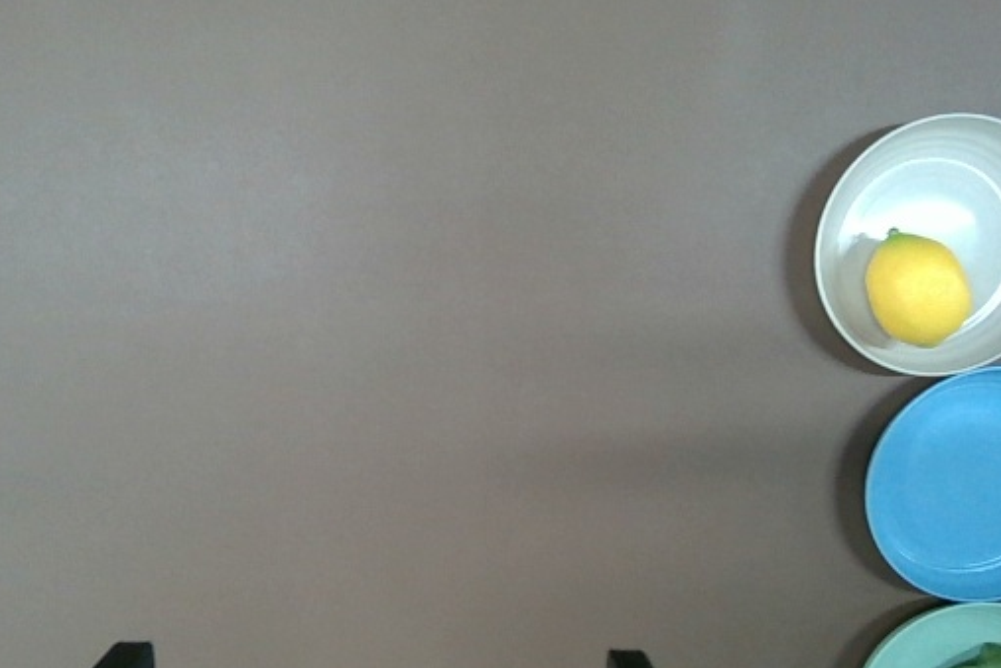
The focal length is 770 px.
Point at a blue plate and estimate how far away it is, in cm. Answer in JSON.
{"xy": [960, 477], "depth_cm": 63.1}
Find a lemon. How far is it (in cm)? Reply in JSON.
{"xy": [917, 276], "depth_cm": 55.3}
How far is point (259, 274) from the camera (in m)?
0.617
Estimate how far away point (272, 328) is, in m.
0.624
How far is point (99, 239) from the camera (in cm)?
61.4
